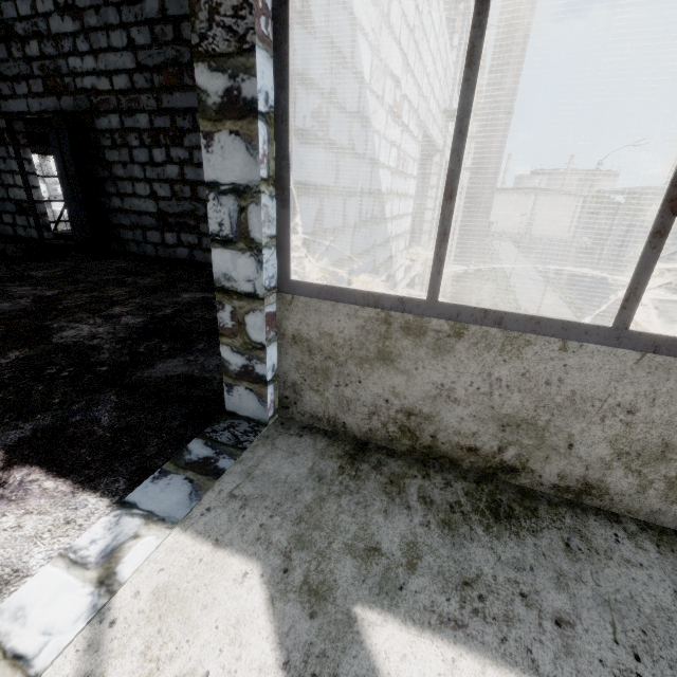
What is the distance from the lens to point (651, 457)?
1.44 meters

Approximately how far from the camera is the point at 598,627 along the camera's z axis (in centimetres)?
114

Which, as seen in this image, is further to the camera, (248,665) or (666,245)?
(666,245)

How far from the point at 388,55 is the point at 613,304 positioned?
27289 millimetres

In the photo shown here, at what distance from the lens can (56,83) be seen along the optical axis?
5.57 meters

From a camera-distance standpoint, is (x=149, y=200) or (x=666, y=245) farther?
(x=666, y=245)

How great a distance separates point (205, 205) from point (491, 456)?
17.8 ft

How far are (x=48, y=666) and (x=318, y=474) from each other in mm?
1060

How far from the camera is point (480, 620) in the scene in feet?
3.74

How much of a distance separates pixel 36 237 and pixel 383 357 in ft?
28.8

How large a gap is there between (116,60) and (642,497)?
300 inches

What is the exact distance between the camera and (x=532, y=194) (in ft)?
206

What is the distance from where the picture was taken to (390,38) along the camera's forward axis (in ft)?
9.18

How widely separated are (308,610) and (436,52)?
6354mm

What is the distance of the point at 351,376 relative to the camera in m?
1.81

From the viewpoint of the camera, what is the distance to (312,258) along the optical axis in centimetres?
215

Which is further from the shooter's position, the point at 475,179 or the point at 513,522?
the point at 475,179

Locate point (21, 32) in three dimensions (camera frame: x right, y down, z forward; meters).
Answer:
(-5.11, -4.94, 5.46)

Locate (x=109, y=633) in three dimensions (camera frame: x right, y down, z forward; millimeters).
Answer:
(-712, 916, 1053)

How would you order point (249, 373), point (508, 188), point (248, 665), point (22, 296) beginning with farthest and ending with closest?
point (508, 188)
point (22, 296)
point (249, 373)
point (248, 665)

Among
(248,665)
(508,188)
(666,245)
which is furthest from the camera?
(508,188)

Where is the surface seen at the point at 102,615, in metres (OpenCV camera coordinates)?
(-0.76, 0.89, 1.09)

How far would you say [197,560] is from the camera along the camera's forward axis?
50.1 inches
